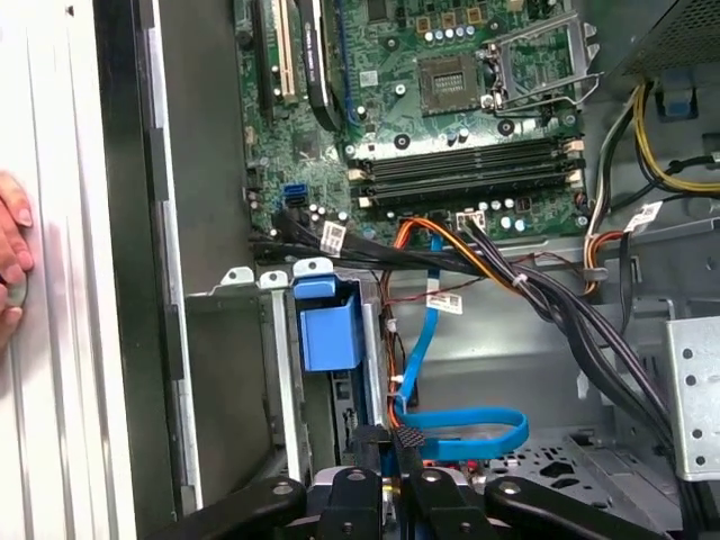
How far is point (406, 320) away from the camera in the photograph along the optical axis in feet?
1.122

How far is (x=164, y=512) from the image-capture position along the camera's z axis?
0.182 meters

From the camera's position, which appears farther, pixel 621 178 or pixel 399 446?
pixel 621 178

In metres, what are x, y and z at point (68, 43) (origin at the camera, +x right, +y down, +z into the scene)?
(-0.258, -0.208, 0.393)

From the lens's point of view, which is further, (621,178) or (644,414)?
(621,178)

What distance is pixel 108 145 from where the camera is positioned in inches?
7.41

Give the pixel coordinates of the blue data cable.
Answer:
(473, 449)

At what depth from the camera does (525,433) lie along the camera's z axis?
18.2 cm

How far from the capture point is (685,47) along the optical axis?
253 millimetres

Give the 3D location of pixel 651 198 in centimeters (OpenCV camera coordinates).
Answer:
(21.0, -5.6, 31.5)

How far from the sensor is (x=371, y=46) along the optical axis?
33.6cm

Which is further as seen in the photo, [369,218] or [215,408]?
[369,218]

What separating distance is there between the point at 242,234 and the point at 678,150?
0.316 m

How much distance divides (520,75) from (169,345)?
294 millimetres

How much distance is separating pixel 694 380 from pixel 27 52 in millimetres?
542

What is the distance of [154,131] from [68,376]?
29.4 centimetres

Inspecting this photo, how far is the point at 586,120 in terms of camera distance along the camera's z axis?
324 mm

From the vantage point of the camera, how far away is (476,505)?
0.352ft
